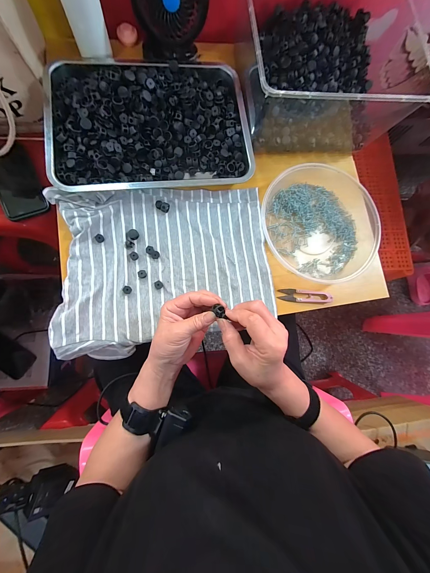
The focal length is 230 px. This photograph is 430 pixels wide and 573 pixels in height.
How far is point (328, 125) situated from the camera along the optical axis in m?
0.459

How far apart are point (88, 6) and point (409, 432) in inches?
41.20

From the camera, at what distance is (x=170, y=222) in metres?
0.426

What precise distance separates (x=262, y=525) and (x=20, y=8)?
2.499ft

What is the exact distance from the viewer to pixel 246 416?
1.138 feet

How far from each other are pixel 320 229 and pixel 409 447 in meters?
0.566

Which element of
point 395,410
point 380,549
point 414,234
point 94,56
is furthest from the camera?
point 414,234

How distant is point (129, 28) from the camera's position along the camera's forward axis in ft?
1.495

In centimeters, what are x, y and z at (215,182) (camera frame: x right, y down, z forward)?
(0.2, -18.3, 41.2)

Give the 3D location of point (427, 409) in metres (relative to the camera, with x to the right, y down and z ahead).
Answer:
(0.534, 0.308, 0.589)

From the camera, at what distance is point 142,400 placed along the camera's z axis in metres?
0.332

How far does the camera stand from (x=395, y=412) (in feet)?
1.965

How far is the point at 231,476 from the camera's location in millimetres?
244

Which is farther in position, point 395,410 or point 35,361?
point 35,361

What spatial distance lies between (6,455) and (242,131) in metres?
0.897

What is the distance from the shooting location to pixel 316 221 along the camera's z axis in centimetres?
45.8

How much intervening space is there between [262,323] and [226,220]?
23.8 cm

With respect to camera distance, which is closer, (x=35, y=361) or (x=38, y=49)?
(x=38, y=49)

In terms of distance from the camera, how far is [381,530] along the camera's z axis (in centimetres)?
19.1

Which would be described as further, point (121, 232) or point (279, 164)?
point (279, 164)

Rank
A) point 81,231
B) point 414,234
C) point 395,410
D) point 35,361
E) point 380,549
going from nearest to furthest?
point 380,549 < point 81,231 < point 395,410 < point 35,361 < point 414,234

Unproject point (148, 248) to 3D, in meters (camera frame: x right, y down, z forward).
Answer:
(-0.114, -0.065, 0.405)

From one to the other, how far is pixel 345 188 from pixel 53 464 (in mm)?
910
